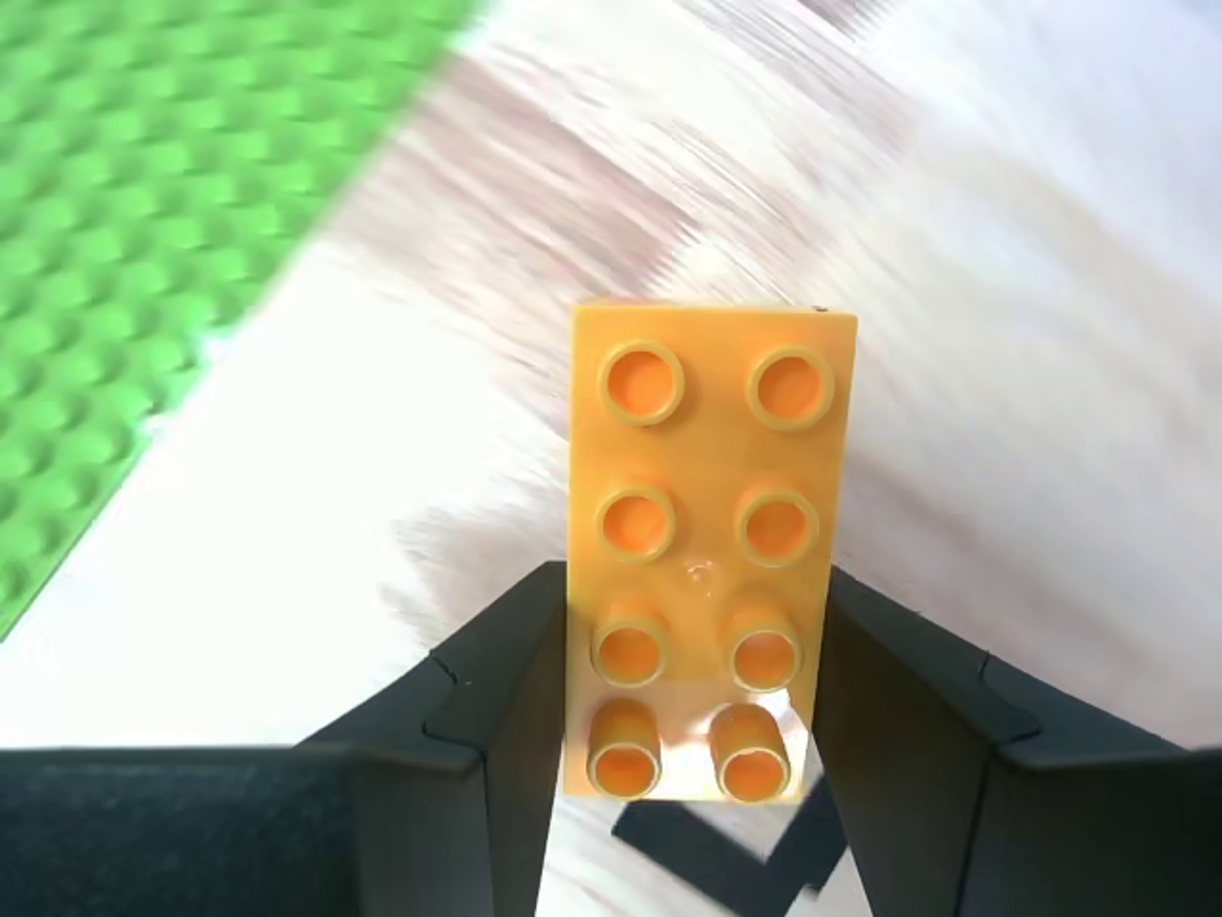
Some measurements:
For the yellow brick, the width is 3.2 centimeters.
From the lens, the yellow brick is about 9.2 centimeters away.
